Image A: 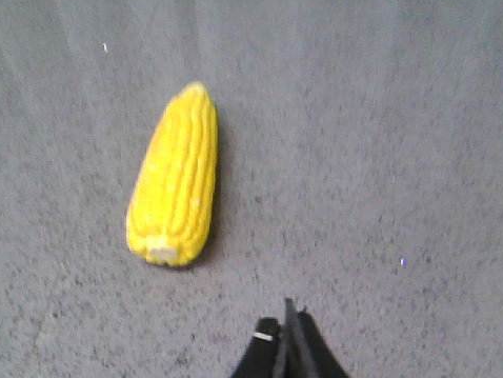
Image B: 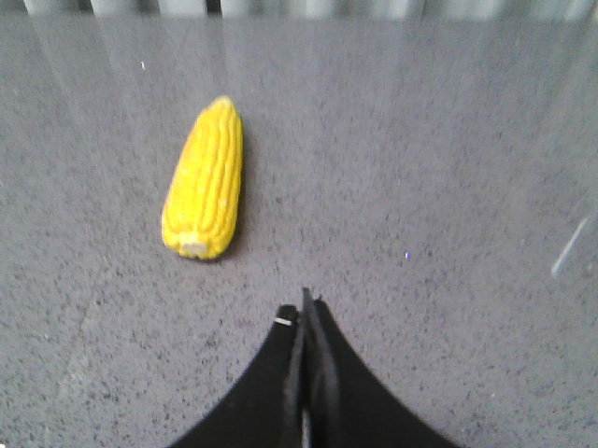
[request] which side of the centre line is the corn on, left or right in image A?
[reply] left
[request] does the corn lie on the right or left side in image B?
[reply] left
